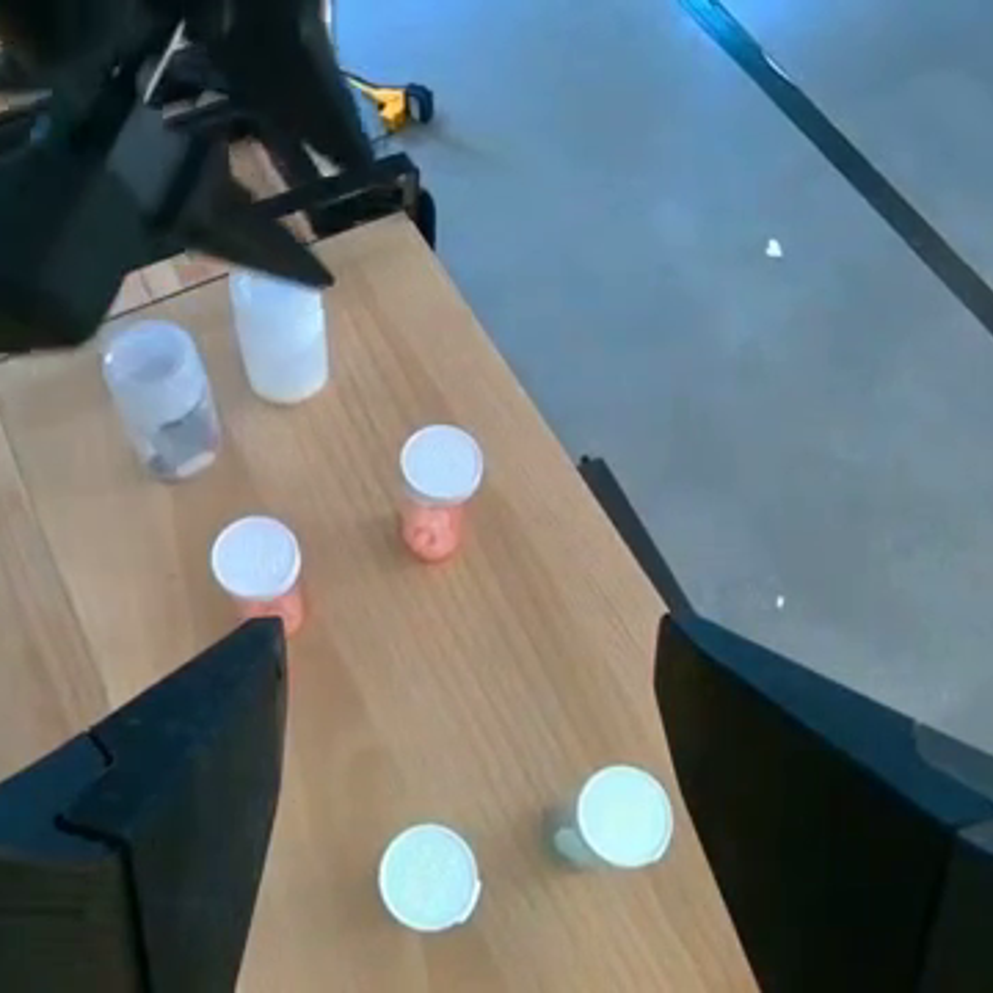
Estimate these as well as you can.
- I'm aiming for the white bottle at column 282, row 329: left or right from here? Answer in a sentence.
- The side of the gripper that the white bottle at column 282, row 329 is on is the left.
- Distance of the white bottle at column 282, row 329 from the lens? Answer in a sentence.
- The depth of the white bottle at column 282, row 329 is 32.0 cm.
